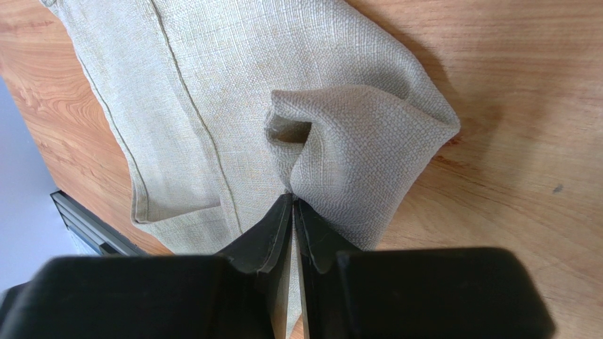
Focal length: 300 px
To reach the large beige woven napkin located at (x=187, y=61), the hand has to go left.
The gripper's remaining advance to be level with the large beige woven napkin located at (x=187, y=61) is 0.067 m.
